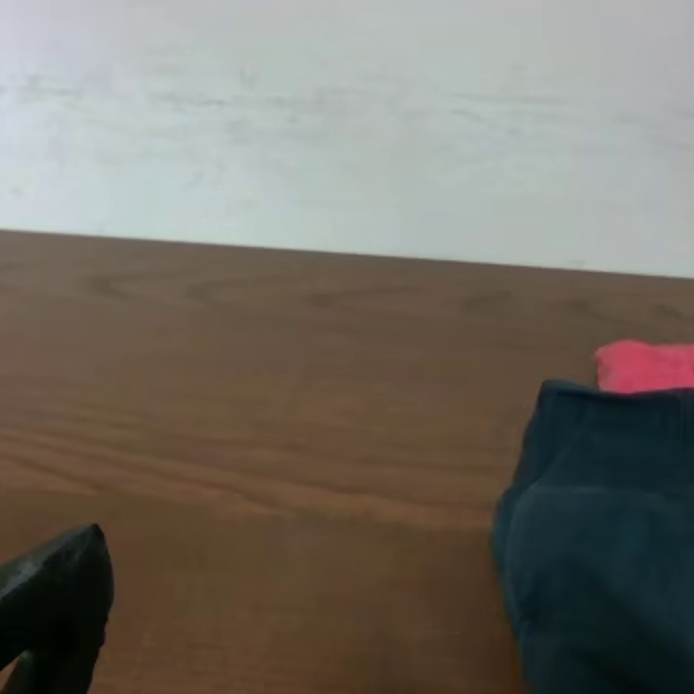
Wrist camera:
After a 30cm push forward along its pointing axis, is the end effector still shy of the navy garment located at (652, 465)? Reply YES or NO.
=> NO
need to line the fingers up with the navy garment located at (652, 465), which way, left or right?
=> Right
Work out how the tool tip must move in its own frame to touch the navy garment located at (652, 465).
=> 12.5cm right, 12.4cm down, 20.2cm forward
